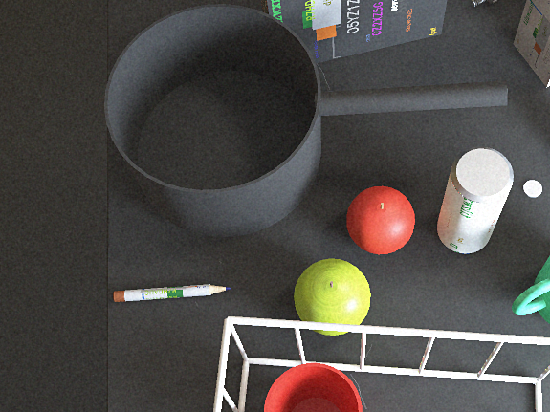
[request] Seen from the camera, which is farther off, the can at pixel (473,199) or the pen at pixel (166,292)? Use a full sentence.
[reply] Between the can at pixel (473,199) and the pen at pixel (166,292), the more distant from the lens is the pen.
[request] Say whether the coin at pixel (532,188) is located less than 70 cm from the camera that shot this.
[reply] No.
[request] Let me know the depth of the cup at pixel (313,408). (Unit: centimeters) Use a full sentence.
[reply] From the lens, the cup at pixel (313,408) is about 80.0 cm away.
[request] What's the distance to the point at (95,131) from the camera position in centimeters? Use a full sentence.
[reply] The z-distance from the camera to the point at (95,131) is 186.5 cm.
[request] The point at (234,164): less than 40 cm from camera?
[reply] No.
